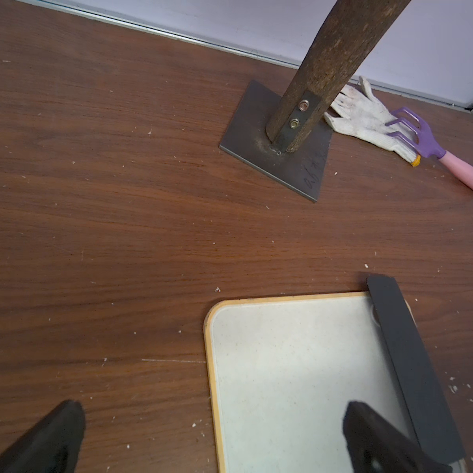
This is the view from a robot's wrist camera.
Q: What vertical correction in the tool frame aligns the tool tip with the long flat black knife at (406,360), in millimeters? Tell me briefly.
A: The gripper should go 140 mm down.
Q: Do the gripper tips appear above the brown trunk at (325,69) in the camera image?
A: No.
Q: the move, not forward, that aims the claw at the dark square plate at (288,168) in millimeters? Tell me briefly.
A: Move 97 mm right and 23 mm up.
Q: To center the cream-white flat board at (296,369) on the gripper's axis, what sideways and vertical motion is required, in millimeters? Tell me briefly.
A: Move the gripper 80 mm right and 119 mm down.
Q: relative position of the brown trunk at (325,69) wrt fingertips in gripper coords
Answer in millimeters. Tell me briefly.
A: Travel 109 mm right, 119 mm up and 237 mm forward.
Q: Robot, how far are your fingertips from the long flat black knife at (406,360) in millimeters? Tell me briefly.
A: Distance is 290 mm.
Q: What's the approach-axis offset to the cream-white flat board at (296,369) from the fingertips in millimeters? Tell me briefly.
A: 115 mm more.
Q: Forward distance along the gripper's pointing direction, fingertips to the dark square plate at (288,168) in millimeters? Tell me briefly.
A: The dark square plate at (288,168): 285 mm.
